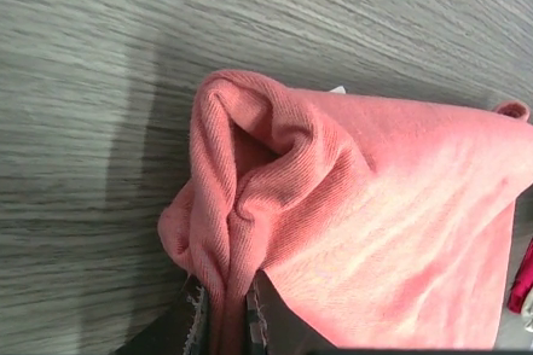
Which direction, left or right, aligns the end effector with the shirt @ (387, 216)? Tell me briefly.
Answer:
Confirmed: right.
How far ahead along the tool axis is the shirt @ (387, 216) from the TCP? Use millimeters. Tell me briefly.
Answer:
About 36 millimetres along the axis.
